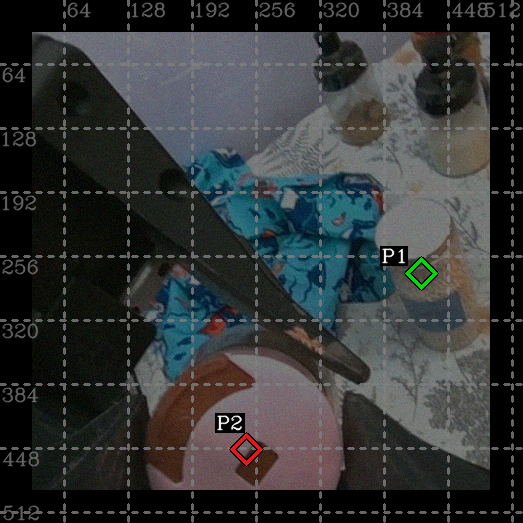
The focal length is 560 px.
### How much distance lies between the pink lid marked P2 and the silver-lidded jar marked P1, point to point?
Roughly 32.1 centimeters.

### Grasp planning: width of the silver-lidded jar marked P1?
Roughly 5.7 centimeters.

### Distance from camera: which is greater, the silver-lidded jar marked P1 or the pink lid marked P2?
The silver-lidded jar.

